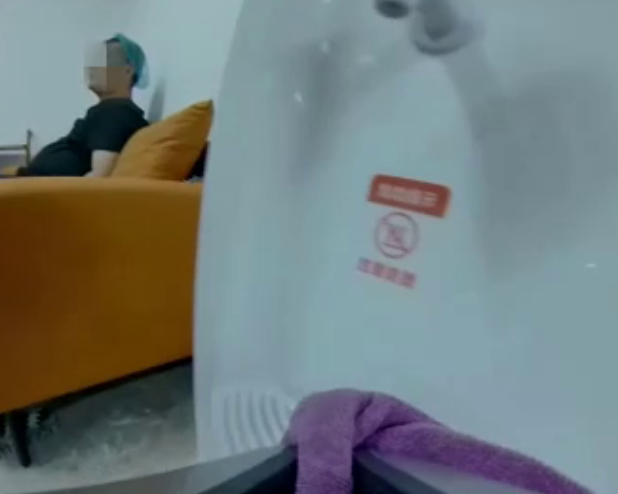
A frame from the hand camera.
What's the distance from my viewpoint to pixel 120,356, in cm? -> 51.3 centimetres, roughly.
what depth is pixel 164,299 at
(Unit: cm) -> Somewhere near 56.4 centimetres.
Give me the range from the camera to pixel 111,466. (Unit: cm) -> It's 41.8 centimetres away.
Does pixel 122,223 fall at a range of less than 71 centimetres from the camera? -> yes
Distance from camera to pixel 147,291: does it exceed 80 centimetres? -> no
